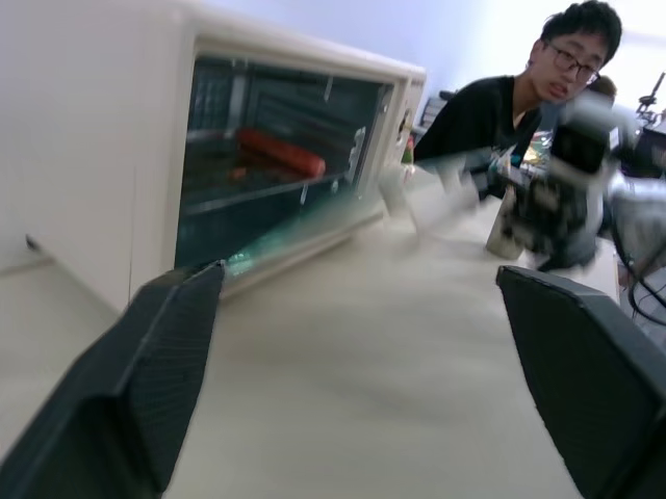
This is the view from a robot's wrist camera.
Q: From the camera, how far is the spot at (x=589, y=61)?
1: 18.8 inches
2: 36.2 inches
3: 5.0 inches
4: 9.7 inches
A: 2: 36.2 inches
Q: Compare the depth of the spot at (x=649, y=437) and the spot at (x=513, y=315). Which is farther?
1: the spot at (x=649, y=437)
2: the spot at (x=513, y=315)
A: 2: the spot at (x=513, y=315)
Q: the depth at the spot at (x=256, y=59)?
1: 3.9 inches
2: 33.1 inches
3: 7.9 inches
4: 16.2 inches
A: 3: 7.9 inches
